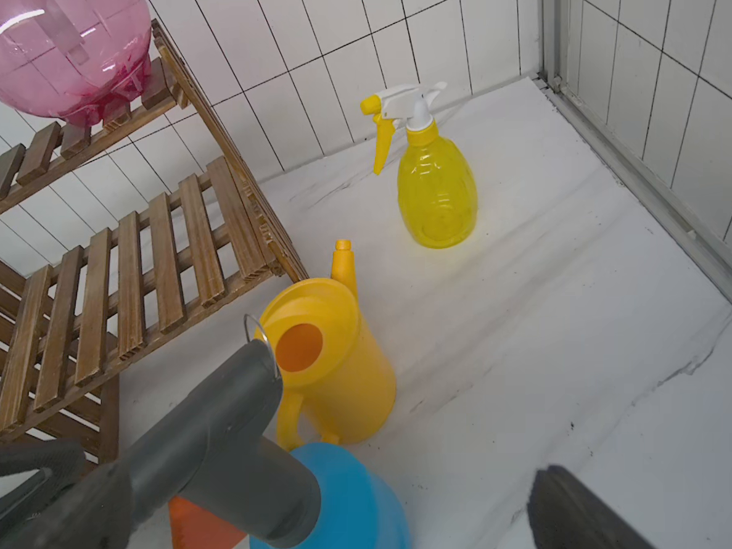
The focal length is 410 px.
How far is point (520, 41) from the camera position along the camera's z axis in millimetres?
637

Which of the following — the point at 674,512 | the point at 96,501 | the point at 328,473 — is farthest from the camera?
the point at 674,512

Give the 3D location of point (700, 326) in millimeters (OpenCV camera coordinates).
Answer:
(275, 39, 372)

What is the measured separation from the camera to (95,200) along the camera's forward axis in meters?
0.733

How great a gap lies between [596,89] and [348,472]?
54.9 centimetres

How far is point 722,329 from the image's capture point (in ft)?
1.203

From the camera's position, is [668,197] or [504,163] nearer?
[668,197]

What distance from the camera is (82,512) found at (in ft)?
0.247

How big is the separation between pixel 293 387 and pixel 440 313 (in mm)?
196

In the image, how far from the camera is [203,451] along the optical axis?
16.8 centimetres

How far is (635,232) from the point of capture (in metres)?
0.442

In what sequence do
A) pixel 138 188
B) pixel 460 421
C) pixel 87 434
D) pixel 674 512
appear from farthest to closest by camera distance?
pixel 138 188 > pixel 87 434 > pixel 460 421 > pixel 674 512

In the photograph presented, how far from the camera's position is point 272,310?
356mm

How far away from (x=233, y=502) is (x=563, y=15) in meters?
0.659

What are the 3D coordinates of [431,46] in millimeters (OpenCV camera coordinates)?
(97, -324, 624)

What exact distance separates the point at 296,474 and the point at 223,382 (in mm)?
83

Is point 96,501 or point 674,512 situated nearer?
point 96,501

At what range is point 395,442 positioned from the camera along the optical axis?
1.271 ft

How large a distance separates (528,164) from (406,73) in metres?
0.244

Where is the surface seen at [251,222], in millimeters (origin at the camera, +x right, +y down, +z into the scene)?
(-112, -47, 389)

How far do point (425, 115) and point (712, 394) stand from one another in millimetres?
310

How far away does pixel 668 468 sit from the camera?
12.74 inches

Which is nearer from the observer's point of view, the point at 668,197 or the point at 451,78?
the point at 668,197
